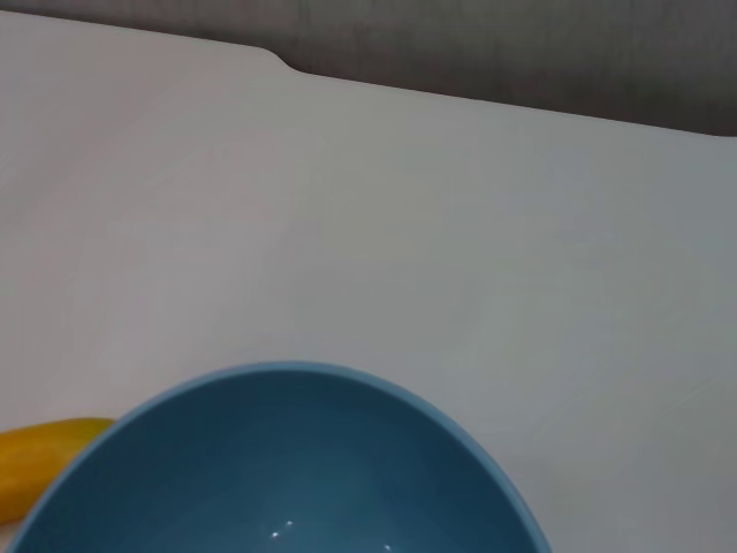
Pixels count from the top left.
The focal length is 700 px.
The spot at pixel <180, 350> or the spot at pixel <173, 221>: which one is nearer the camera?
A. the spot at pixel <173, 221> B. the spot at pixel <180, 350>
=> B
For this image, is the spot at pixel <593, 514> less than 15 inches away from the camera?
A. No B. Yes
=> B
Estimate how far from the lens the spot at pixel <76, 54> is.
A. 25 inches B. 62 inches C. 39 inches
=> A
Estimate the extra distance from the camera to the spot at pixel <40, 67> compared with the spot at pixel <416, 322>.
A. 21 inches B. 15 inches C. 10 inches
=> C
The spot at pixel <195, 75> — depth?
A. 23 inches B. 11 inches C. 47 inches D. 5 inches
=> A
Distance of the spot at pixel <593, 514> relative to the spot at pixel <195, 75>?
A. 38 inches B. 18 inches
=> B
